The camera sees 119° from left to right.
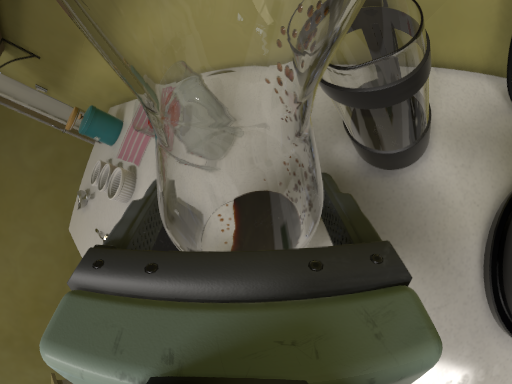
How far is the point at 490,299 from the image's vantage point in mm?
142

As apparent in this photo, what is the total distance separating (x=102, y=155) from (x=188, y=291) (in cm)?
99.0

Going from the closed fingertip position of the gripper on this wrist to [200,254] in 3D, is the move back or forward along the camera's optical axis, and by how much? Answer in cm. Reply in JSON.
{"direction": "back", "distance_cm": 8.8}

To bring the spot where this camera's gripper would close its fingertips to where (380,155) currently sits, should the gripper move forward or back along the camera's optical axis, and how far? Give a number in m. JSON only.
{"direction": "forward", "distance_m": 0.060}

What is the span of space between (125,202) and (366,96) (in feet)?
2.013

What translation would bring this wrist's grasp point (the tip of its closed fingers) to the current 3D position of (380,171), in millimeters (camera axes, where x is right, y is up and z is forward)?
(155, 21, 98)

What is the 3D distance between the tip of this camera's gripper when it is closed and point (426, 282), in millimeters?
212

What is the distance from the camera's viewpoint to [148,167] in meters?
0.566

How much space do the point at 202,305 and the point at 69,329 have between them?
39 mm

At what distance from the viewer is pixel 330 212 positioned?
12.9 centimetres

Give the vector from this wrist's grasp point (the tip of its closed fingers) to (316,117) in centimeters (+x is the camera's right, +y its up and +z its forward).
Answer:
(9.5, 10.3, 16.8)

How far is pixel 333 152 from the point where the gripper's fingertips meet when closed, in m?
0.184

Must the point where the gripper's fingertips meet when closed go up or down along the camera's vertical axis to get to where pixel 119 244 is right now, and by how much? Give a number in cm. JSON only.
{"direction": "down", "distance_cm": 2.6}

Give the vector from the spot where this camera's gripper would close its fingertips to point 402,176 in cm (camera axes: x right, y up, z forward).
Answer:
(17.5, 1.5, 8.1)

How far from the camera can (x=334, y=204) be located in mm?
124

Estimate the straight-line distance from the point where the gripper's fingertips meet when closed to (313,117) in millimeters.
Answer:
220

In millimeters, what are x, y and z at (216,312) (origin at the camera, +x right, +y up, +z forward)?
(-10, -30, 56)

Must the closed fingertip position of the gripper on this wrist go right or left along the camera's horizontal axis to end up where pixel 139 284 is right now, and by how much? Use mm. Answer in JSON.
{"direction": "left", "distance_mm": 24}

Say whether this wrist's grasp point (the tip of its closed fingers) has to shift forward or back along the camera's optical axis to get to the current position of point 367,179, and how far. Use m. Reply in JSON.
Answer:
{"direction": "forward", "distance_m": 0.105}

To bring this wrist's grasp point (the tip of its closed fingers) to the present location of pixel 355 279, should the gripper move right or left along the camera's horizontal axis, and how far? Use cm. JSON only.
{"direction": "right", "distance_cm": 3.8}
